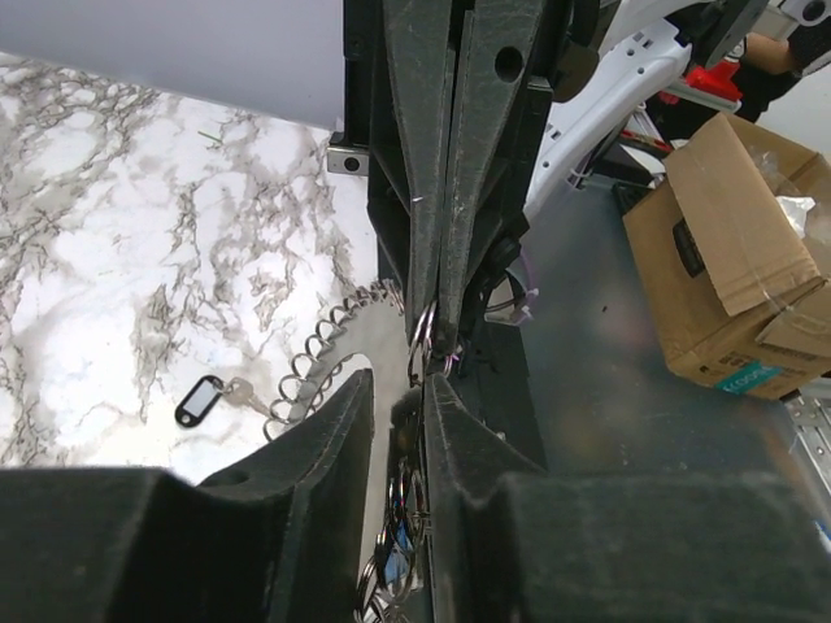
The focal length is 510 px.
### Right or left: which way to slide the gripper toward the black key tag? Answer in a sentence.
To reach the black key tag, the hand has to go left.

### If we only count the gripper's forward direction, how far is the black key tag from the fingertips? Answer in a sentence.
Looking down the gripper's axis, the fingertips are behind the black key tag by 14.1 cm.

